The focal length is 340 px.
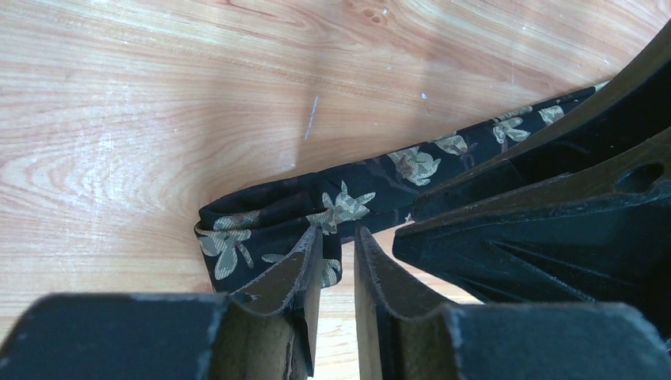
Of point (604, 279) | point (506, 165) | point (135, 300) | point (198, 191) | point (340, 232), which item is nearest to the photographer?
point (135, 300)

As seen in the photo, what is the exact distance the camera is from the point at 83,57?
0.440ft

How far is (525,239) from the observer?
10.0 cm

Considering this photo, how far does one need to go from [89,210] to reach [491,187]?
0.168 metres

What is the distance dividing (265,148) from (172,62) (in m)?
0.055

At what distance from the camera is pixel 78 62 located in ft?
0.439

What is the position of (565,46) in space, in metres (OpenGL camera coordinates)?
(0.160, 0.105, -0.241)

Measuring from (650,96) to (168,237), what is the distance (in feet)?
0.624

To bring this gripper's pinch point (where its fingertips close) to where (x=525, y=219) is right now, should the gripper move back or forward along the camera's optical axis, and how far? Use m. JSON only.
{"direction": "back", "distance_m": 0.053}

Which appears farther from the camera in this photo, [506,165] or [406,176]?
[406,176]

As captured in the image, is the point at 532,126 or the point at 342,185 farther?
the point at 532,126

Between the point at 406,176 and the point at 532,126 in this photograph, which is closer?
the point at 406,176

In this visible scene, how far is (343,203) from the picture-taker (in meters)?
0.182

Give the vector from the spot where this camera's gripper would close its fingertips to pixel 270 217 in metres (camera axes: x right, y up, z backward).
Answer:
(-0.032, 0.006, -0.010)

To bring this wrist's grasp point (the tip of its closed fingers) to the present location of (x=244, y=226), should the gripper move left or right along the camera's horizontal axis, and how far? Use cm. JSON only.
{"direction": "left", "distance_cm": 4.3}

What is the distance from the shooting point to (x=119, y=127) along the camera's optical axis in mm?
144

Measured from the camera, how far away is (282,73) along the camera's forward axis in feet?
0.547

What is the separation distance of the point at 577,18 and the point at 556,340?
0.290m

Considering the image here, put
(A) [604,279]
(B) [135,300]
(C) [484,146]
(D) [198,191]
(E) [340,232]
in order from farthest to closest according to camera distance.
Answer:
1. (C) [484,146]
2. (E) [340,232]
3. (D) [198,191]
4. (A) [604,279]
5. (B) [135,300]

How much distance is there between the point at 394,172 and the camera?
18.8 cm

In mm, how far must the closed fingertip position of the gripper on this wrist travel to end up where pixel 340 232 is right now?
39

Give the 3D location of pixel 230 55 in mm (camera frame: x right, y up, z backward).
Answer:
(-51, 63, -156)

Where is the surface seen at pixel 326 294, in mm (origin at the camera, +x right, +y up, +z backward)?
(-9, -60, -204)

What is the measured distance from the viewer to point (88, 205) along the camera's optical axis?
14.5cm

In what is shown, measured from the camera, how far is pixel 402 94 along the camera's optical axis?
7.72 inches

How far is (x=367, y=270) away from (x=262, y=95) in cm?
10.8

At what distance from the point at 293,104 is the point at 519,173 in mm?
108
